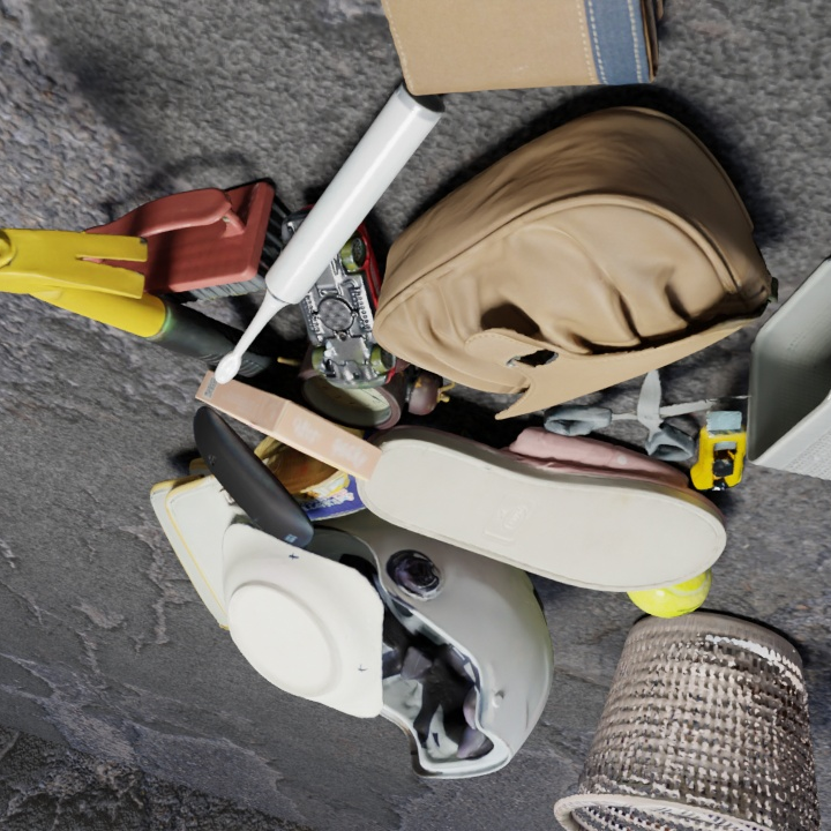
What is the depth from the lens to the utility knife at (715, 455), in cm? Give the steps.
Edge pixels: (726, 410), (713, 490)
Real span across the view: about 5.0 cm
Span in pixels = sqrt((726 - 713)^2 + (490 - 410)^2) = 81 px
Focal length: about 1060 px
Distance = focal length * real span / span in pixels = 1060 * 5.0 / 81 = 65.4 cm
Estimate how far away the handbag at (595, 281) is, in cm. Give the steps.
Edge pixels: (383, 347), (728, 176)
Real span across the view: about 20.4 cm
Span in pixels = sqrt((728 - 383)^2 + (347 - 176)^2) = 385 px
Distance = focal length * real span / span in pixels = 1060 * 20.4 / 385 = 56.2 cm
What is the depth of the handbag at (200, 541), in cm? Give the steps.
Edge pixels: (152, 487), (228, 627)
Real span across the view: about 14.1 cm
Span in pixels = sqrt((228 - 152)^2 + (627 - 487)^2) = 159 px
Distance = focal length * real span / span in pixels = 1060 * 14.1 / 159 = 94.0 cm
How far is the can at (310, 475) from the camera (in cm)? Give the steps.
Edge pixels: (268, 438), (334, 518)
Real span across the view: about 8.2 cm
Span in pixels = sqrt((334 - 268)^2 + (518 - 438)^2) = 104 px
Distance = focal length * real span / span in pixels = 1060 * 8.2 / 104 = 83.6 cm
